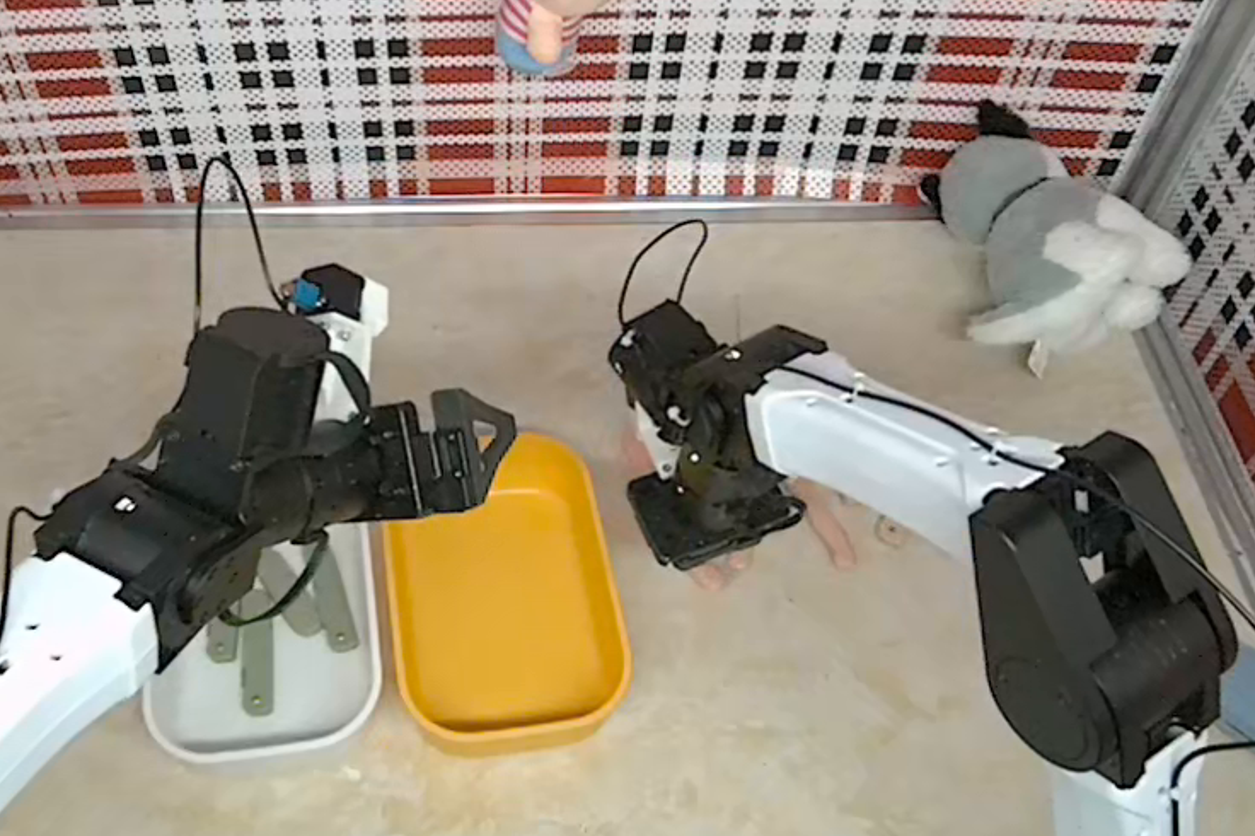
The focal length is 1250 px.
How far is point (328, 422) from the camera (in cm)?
71.8
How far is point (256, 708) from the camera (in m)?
0.91
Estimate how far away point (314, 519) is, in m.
0.66
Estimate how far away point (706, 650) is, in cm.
94.3
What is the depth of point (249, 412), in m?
0.59
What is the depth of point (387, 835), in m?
0.86
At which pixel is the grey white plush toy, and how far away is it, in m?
(1071, 265), 1.041 m
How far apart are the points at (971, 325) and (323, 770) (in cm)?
64.8
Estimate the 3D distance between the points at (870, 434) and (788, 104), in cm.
64.2
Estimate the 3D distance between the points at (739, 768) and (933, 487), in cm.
38.1
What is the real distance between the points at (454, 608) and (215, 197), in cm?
53.9
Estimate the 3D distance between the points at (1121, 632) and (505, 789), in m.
0.47
